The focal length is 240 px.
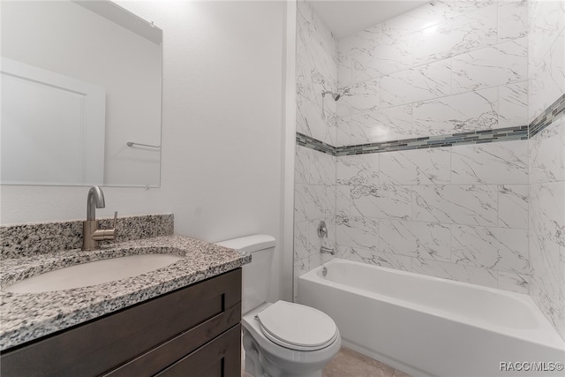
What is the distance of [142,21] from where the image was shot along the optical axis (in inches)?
43.8

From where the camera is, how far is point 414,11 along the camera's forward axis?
2.22 m

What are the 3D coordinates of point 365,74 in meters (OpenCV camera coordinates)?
(0.85, -1.18, 2.46)

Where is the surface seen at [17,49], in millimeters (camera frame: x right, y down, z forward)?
(-893, -469, 801)

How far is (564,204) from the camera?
47.4 inches

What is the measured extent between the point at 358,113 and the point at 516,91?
1.19m

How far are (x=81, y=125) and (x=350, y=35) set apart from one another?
264 cm

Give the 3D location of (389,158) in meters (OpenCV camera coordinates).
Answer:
(1.04, -0.29, 2.30)

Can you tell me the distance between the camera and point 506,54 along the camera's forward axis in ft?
5.97

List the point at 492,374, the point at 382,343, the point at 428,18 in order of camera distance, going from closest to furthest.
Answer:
the point at 492,374 < the point at 382,343 < the point at 428,18

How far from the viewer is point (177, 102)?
4.12ft

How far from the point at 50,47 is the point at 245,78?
1.03 m

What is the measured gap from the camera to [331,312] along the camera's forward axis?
186cm

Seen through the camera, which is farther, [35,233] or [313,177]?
[313,177]

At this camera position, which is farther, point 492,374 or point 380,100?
point 380,100

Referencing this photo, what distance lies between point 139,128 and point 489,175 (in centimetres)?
243

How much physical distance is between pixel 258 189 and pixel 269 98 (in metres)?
0.73

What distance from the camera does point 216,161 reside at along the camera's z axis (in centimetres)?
146

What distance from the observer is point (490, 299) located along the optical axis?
1785 millimetres

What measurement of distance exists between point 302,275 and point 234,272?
1.35 m

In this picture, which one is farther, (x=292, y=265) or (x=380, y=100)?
(x=380, y=100)

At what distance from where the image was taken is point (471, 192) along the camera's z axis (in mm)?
1934

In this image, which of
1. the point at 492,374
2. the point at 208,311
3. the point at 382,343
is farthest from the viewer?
the point at 382,343
